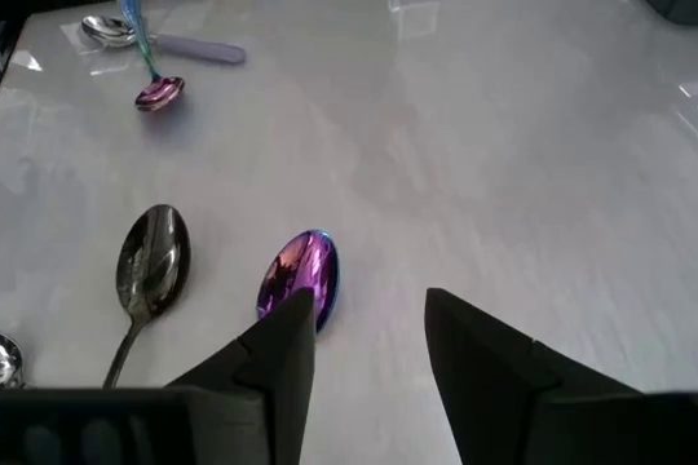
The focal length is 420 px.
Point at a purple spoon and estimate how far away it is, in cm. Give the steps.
Location: (299, 274)
Edges: (267, 269), (338, 285)
Apparent span = √((338 - 267)² + (285 - 269)²) = 73 px
Actual span ≈ 4.0 cm
Distance from the camera = focal length · actual span / apparent span = 420 · 4.0 / 73 = 23.0 cm
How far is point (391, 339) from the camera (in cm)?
22.6
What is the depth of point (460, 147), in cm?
29.7
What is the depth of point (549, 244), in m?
0.250
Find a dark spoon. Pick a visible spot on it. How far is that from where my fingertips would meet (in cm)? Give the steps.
Where the fingertips would meet: pixel (374, 306), depth ≈ 10.9 cm
Dark spoon: pixel (153, 269), depth ≈ 23.4 cm
Ahead = object depth - fingertip depth = 23.4 - 10.9 = 12.5 cm
Right of the fingertips ≈ -11.2 cm
Down from the fingertips ≈ 0.1 cm
Total distance = √(ahead² + right² + down²) = √(12.5² + (-11.2)² + 0.1²) = 16.8 cm
